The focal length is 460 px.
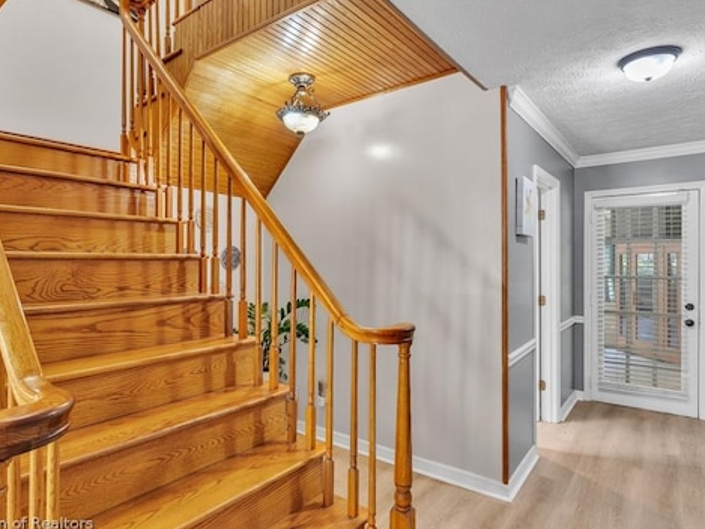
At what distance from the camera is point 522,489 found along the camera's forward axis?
2.87 metres

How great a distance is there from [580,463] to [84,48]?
4787 mm

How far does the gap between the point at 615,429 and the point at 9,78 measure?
210 inches

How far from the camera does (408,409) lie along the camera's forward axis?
1.69 meters

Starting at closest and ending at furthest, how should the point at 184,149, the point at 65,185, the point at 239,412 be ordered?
the point at 239,412 → the point at 65,185 → the point at 184,149

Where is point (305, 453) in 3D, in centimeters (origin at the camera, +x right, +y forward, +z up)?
(-20, 193, -79)

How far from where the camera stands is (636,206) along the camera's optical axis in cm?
449

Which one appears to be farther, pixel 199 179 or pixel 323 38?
pixel 199 179

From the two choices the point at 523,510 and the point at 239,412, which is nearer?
the point at 239,412

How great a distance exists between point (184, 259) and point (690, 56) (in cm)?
278

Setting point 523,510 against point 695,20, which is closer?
point 695,20

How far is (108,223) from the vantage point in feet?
7.43

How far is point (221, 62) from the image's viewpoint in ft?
9.13

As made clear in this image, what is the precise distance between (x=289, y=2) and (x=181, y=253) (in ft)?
4.67

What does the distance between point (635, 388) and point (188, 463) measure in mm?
4347

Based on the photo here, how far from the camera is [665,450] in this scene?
3500mm

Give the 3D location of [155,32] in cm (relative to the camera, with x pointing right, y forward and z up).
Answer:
(-155, 351, 182)

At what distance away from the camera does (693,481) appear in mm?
3020

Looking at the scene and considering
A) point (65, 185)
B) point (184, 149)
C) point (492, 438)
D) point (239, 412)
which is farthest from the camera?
point (184, 149)

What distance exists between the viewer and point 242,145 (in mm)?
3481

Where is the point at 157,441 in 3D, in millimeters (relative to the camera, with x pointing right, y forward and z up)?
(-692, 1581, -624)

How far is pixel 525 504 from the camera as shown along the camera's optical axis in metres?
2.70

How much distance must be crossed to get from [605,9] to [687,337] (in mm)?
3473
